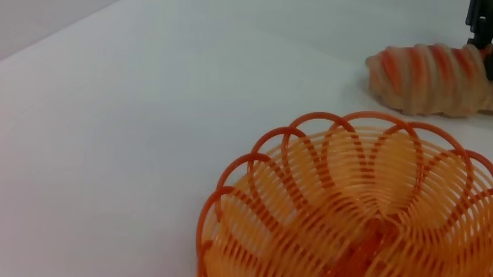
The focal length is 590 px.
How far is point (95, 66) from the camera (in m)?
0.436
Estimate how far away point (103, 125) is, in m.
0.378
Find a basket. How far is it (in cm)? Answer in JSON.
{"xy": [358, 220], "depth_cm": 30.4}
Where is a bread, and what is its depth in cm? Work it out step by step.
Pixel: (425, 79)
Opposite edges: (463, 47), (463, 117)
Size in the image = 117 - 47 = 70 px
Real size ≈ 4.7 cm
Distance = focal length × real size / size in the image = 590 × 4.7 / 70 = 39.6 cm
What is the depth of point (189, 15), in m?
0.514
